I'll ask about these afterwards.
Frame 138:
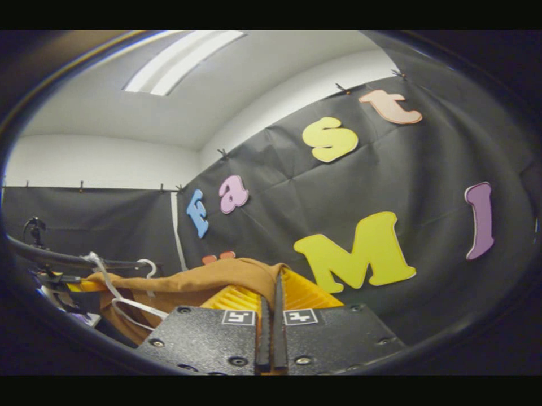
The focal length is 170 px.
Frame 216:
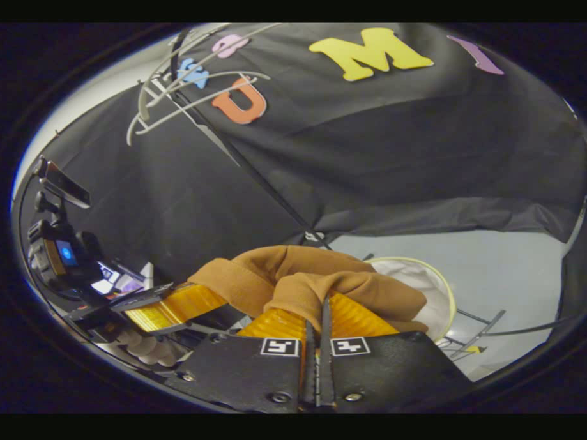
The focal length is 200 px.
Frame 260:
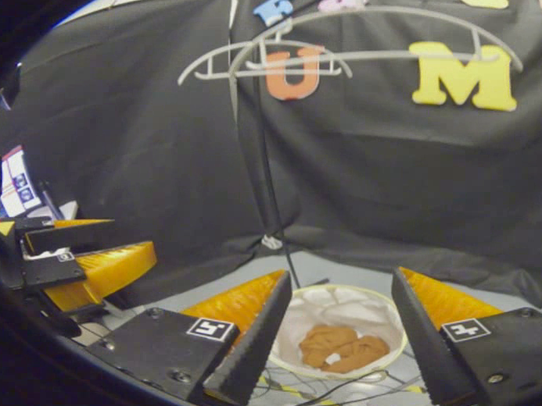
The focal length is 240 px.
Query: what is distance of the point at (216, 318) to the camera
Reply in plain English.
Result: Somewhere near 9.6 centimeters.
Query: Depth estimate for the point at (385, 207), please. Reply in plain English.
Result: Looks like 102.8 centimeters.
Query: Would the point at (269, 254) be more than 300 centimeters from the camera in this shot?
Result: no
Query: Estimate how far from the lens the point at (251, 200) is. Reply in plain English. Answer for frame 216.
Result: That's 105.4 centimeters.
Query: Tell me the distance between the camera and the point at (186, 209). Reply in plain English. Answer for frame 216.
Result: I'd estimate 101.7 centimeters.
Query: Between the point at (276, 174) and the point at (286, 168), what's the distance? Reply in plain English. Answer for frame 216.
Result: About 6.9 centimeters, straight-line.
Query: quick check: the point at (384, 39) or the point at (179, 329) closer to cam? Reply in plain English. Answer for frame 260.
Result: Looks like the point at (179, 329).
